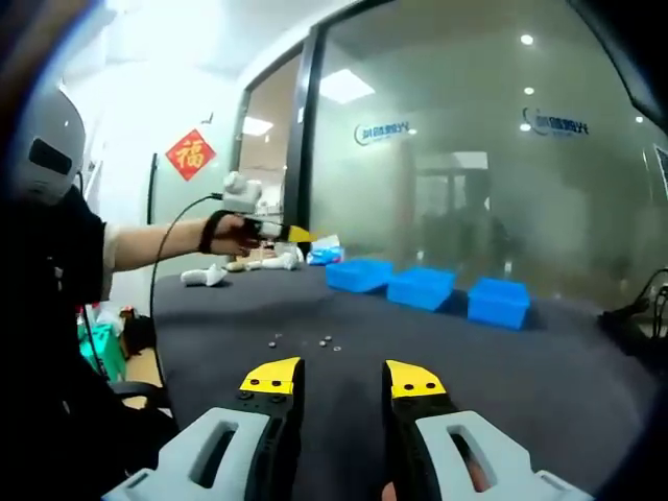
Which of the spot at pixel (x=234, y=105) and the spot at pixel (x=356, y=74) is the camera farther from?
The spot at pixel (x=234, y=105).
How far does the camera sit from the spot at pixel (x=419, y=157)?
65.2 centimeters.
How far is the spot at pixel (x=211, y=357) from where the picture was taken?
21.5 centimeters.
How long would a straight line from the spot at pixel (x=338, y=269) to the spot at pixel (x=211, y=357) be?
36.5 centimeters.
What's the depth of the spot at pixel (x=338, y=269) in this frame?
53.5 centimeters.
